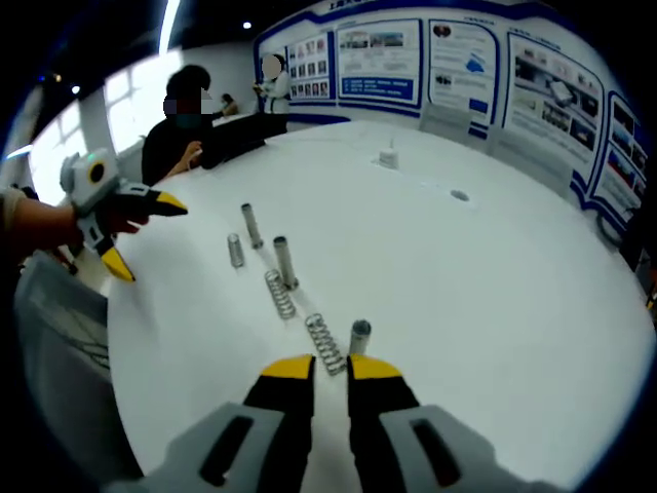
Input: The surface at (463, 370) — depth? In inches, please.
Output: 5.4 inches
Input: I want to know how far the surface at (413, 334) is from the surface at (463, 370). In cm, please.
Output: 5.8 centimeters
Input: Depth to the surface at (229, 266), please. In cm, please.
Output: 23.2 centimeters
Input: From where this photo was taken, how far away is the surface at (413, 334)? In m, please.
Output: 0.167 meters
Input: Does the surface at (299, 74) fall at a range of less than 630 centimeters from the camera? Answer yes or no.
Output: yes
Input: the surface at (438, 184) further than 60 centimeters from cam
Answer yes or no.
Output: no
